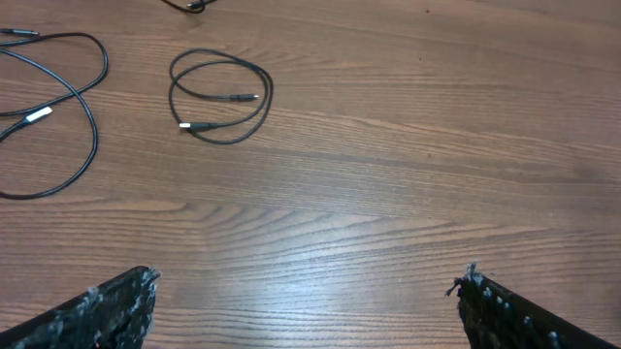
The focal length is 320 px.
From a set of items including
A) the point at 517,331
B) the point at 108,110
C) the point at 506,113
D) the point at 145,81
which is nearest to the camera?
the point at 517,331

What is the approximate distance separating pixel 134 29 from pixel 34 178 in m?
0.277

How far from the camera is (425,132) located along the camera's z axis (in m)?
0.507

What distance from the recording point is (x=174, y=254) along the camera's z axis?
14.21 inches

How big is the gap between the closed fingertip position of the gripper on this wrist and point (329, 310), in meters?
0.294

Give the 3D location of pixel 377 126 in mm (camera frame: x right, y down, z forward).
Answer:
(104, -76, 496)

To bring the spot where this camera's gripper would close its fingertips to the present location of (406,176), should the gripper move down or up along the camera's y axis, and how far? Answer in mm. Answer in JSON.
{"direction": "up", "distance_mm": 31}

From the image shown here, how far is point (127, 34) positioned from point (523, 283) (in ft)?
2.261

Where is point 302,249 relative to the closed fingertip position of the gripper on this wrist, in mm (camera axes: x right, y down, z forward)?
(-11, 58, 294)

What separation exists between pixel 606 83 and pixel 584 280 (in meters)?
0.461

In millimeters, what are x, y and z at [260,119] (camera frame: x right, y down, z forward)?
(-75, -81, 465)

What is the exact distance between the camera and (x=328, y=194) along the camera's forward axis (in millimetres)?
428

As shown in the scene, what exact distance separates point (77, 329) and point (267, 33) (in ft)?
1.838

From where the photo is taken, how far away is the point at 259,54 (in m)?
0.523

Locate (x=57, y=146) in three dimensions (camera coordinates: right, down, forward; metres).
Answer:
(-0.321, -0.036, 0.394)

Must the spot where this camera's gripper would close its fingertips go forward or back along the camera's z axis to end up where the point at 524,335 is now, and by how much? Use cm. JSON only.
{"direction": "back", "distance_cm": 2.7}

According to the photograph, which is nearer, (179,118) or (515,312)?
(515,312)

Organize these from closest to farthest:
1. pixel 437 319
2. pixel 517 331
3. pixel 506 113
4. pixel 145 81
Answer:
pixel 517 331 → pixel 437 319 → pixel 145 81 → pixel 506 113

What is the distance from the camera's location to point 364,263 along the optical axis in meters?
0.394

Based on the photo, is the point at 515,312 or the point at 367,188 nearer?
the point at 515,312

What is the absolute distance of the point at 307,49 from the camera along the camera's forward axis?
0.547 m

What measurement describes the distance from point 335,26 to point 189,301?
51.5 centimetres

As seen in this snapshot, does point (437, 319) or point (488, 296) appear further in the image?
point (437, 319)

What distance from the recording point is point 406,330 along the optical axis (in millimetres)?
367

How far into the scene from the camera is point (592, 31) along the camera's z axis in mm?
731

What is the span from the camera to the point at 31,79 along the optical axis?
17.02 inches

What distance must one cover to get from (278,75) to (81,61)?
0.289 m
